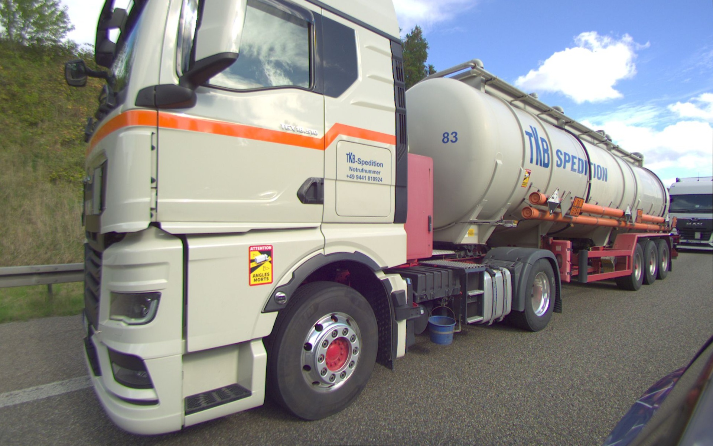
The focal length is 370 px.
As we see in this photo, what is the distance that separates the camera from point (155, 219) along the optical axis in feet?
6.69

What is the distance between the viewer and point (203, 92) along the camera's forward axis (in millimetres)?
2176

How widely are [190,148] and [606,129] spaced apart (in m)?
9.24

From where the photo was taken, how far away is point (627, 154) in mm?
10153

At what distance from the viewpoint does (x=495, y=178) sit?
4730mm

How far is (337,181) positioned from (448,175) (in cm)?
239

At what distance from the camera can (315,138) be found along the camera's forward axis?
2683 millimetres

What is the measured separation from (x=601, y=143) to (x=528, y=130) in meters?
4.97

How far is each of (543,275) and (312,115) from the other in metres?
4.38

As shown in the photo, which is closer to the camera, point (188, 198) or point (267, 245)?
point (188, 198)

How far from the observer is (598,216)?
22.3 ft

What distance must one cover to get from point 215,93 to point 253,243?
917mm

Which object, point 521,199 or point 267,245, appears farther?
point 521,199

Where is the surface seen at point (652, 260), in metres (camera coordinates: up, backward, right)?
(-0.95, -8.73, 7.12)

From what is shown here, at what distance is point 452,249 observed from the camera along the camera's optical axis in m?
5.31

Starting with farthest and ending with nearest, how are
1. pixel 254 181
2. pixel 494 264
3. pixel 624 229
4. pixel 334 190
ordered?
pixel 624 229 > pixel 494 264 > pixel 334 190 > pixel 254 181

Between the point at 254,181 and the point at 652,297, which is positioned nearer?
the point at 254,181

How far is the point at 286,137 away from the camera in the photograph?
2.53m

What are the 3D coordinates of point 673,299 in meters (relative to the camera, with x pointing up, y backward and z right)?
(-1.50, -7.13, 6.22)

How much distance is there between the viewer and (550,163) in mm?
5588

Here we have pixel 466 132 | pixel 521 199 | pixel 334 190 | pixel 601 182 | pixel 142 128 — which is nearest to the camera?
pixel 142 128

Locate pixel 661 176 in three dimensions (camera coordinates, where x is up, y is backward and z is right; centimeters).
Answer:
(118, -1062, 892)

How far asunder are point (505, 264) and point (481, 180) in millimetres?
1164
